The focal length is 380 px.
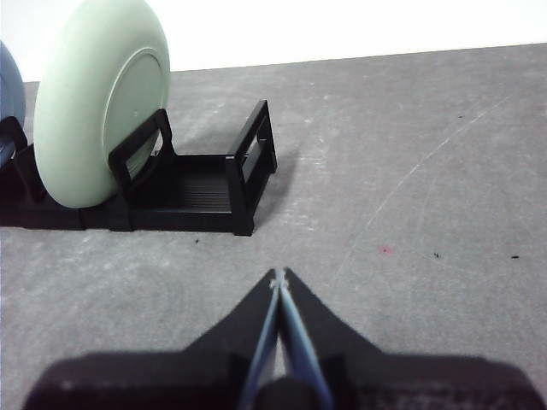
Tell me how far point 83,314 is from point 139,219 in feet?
0.323

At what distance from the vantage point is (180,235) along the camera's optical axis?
13.62 inches

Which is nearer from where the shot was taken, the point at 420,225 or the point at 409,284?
the point at 409,284

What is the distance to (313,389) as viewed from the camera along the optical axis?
0.079m

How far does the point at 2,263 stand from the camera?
0.344 metres

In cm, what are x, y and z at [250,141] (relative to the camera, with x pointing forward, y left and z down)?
(33.2, 2.5, -5.4)

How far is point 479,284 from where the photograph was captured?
25.9cm

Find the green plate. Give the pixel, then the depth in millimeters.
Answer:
[97,102], 282 millimeters

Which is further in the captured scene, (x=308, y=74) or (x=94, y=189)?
(x=308, y=74)

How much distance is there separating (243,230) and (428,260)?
150mm

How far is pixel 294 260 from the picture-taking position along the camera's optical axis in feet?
0.986

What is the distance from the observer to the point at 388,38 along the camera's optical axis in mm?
695

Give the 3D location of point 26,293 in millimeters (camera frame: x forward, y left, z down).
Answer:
(308, 202, 71)

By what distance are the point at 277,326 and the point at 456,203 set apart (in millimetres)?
265

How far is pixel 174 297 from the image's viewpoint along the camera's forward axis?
0.285 meters

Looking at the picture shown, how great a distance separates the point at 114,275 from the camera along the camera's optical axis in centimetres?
31.3

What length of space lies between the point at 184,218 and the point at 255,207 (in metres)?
0.065
